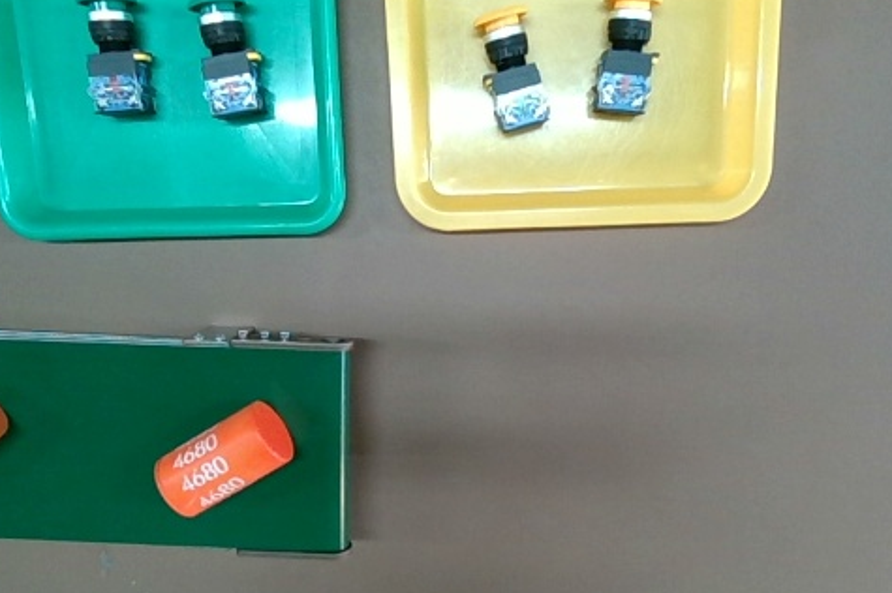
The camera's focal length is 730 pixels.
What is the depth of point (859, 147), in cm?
52.8
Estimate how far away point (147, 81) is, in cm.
51.4
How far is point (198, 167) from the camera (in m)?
0.54
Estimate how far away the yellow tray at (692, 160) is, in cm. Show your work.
Physical span: about 26.6 cm
Edges: (391, 71), (776, 71)
Span in pixels = 776 - 391 = 385 px
Depth = focal length * physical span / span in pixels = 730 * 26.6 / 385 = 50.4 cm
